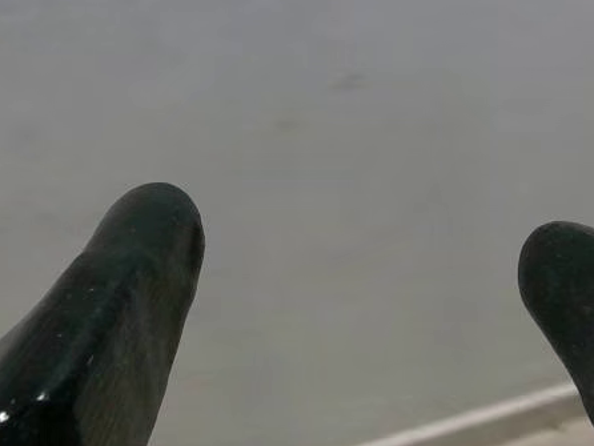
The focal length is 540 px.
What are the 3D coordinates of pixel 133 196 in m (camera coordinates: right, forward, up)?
(-0.029, 0.099, 0.005)

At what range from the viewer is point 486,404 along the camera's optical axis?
82.3 centimetres

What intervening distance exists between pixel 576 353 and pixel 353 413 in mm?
751

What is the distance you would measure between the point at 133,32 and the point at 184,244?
1.393 feet

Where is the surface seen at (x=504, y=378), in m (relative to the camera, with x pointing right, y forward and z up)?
(0.308, 0.797, -0.233)

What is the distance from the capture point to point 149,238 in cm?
7.9

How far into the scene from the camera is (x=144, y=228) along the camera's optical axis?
0.267 ft

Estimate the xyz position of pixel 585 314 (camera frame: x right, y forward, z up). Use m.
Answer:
(0.045, 0.082, -0.014)

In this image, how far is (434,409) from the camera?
814 millimetres

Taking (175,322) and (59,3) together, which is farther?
(59,3)

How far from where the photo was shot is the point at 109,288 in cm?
6.8

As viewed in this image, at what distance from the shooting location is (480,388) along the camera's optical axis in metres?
0.801

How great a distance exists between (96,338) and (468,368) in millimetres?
784

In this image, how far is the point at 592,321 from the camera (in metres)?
0.080

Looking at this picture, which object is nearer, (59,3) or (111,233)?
(111,233)

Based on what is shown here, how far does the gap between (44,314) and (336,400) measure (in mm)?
751

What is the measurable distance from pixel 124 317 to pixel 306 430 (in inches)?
30.94

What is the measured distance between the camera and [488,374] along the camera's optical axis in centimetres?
78.6

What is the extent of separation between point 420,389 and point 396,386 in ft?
0.128

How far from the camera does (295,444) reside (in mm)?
810
